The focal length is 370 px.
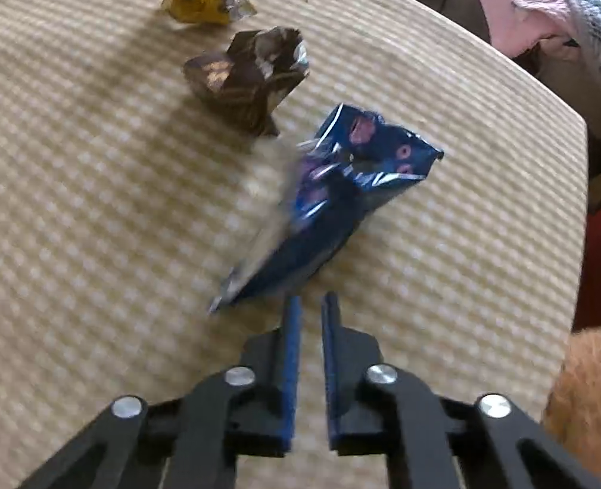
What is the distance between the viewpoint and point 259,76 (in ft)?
0.493

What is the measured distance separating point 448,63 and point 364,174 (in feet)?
0.507

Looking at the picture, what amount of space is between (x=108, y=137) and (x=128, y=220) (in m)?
0.050

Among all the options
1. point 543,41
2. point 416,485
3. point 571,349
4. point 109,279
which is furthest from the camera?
point 543,41

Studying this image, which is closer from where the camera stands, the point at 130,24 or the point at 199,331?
the point at 199,331

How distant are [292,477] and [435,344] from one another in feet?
0.299

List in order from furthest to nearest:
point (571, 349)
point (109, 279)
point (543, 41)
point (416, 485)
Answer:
1. point (543, 41)
2. point (571, 349)
3. point (109, 279)
4. point (416, 485)

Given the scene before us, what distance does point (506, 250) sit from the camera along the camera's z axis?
0.189m

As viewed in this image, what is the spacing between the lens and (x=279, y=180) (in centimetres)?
17.7

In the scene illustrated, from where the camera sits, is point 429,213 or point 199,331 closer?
point 199,331

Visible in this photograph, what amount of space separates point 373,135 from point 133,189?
0.119m

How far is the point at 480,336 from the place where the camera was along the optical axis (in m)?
0.171

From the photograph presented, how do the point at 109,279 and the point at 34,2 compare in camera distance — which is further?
the point at 34,2

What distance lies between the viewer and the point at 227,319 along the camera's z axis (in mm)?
154

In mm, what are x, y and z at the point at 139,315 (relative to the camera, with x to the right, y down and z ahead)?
(-70, 32, 147)

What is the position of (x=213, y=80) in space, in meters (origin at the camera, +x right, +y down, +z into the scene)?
(-0.042, -0.076, 0.157)

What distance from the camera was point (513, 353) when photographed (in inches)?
6.72

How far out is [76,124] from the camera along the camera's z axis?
166 mm

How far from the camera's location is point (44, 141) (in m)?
0.160

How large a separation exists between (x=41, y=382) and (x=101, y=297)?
5.3 cm

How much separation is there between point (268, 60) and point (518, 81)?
217 mm

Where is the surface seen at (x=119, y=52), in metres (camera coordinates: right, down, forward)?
(-0.113, -0.115, 0.184)

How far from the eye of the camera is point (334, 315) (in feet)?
0.360
